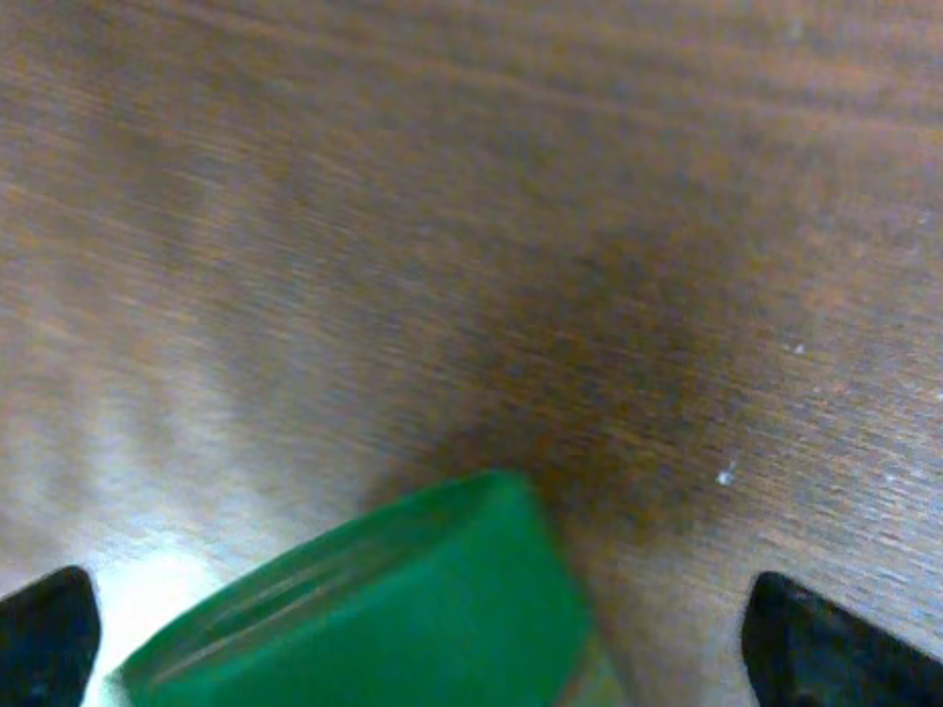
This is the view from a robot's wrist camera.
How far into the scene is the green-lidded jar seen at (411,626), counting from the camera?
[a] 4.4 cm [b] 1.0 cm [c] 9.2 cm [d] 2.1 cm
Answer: c
